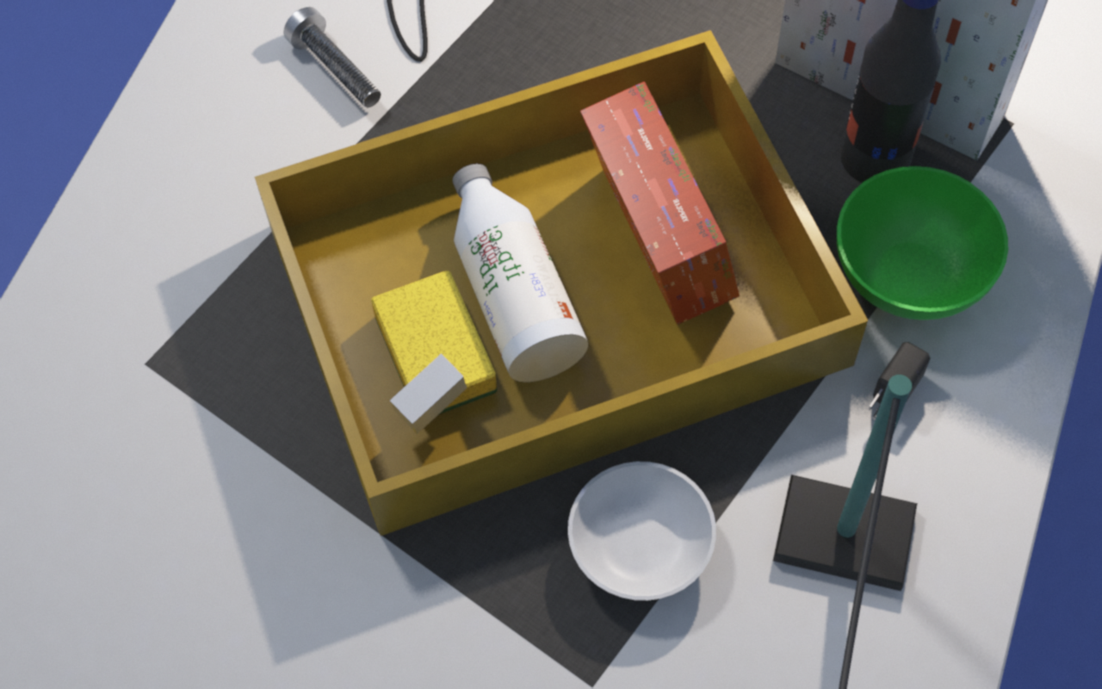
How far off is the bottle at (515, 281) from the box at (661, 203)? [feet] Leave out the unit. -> 0.4
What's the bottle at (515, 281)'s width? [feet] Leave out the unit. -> 0.2
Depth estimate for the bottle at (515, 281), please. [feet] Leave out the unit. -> 4.2
